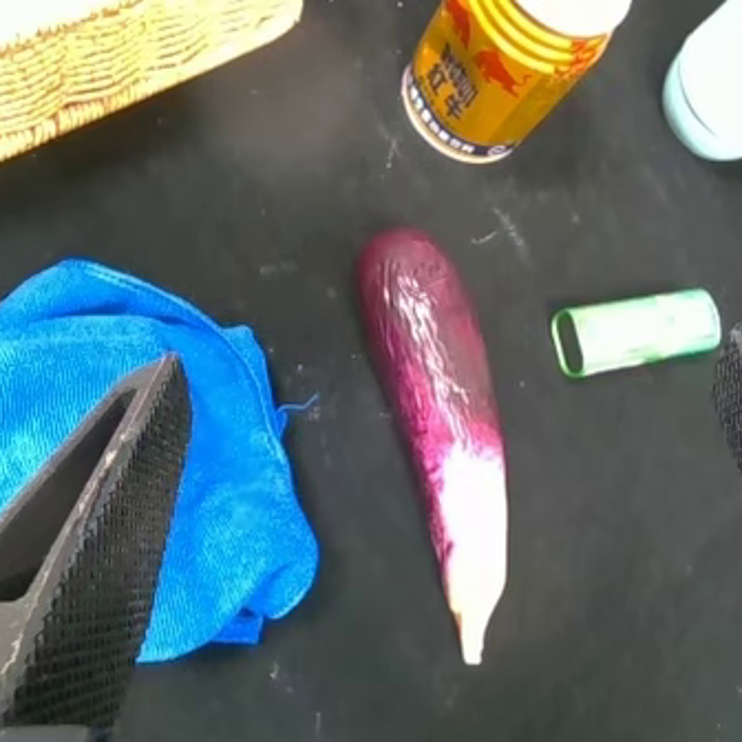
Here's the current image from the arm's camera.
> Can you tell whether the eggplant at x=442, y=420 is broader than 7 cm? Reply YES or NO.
NO
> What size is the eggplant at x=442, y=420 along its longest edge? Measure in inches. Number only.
5.9
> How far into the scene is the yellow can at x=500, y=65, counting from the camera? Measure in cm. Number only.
28.2
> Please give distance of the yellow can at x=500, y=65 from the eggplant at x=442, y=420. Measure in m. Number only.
0.143
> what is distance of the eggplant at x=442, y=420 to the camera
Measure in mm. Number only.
269
